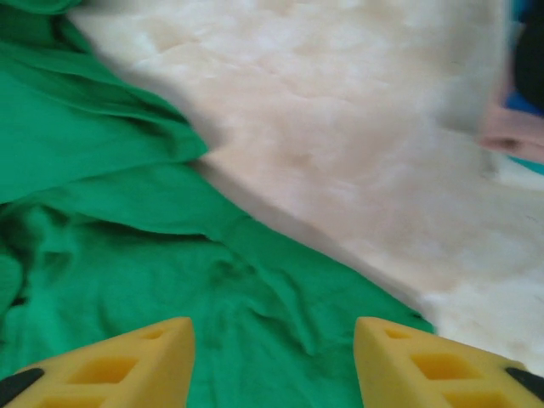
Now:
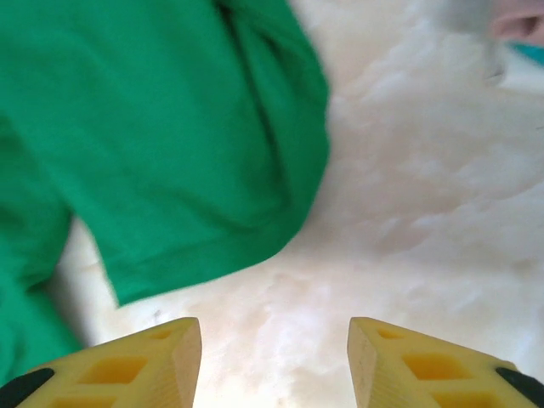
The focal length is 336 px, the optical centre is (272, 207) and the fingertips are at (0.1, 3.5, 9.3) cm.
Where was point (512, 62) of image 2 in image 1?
[502, 164]
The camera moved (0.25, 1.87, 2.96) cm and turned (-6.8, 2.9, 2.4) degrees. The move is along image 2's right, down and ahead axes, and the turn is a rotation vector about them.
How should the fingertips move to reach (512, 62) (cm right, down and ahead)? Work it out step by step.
Same point in image 1: (502, 164)
Lens distortion: small
Corrected for the turn = (502, 164) rotated by (6.8, -2.9, -2.4) degrees = (480, 115)
Parallax in y = 115 - 62 = 53 px
Pixels from centre = 115 - 207 = -92 px
Depth = (focal length * move down - pixels from centre * move ahead) / parallax = (336 * 1.87 - (-92) * 2.96) / 53 = (628.32 - (-272.32)) / 53 = 900.64 / 53 = 17.0 cm
Right of the camera ~ 12.4 cm
Down from the camera ~ -7.5 cm
From the fingertips = (right, down, depth) - fingertips = (12.4, -7.5, 17.0) - (0.1, 3.5, 9.3) = (12.3, -11.0, 7.7) cm
Between the fingers? no
